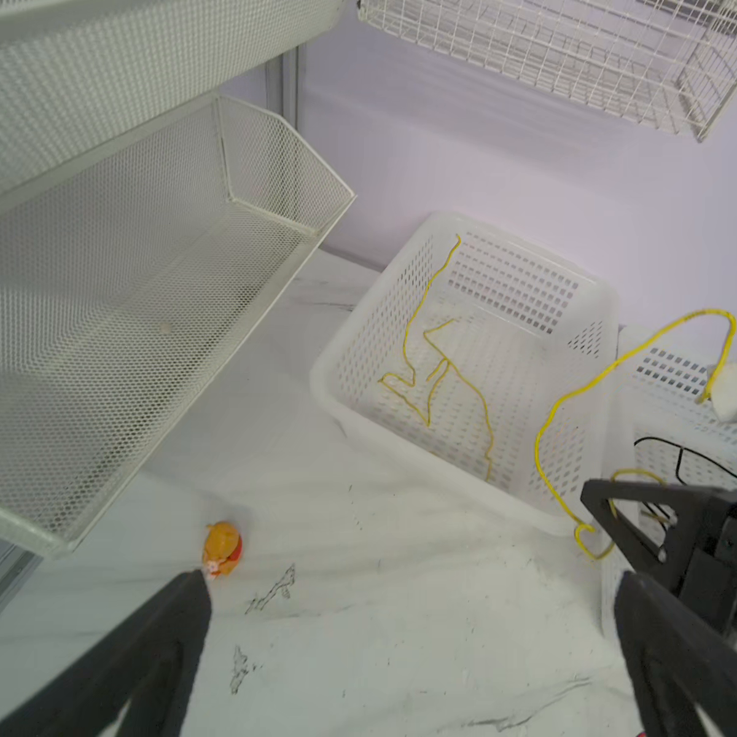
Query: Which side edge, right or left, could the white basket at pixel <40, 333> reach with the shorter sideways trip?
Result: Left
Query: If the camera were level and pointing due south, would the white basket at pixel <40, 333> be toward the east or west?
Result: East
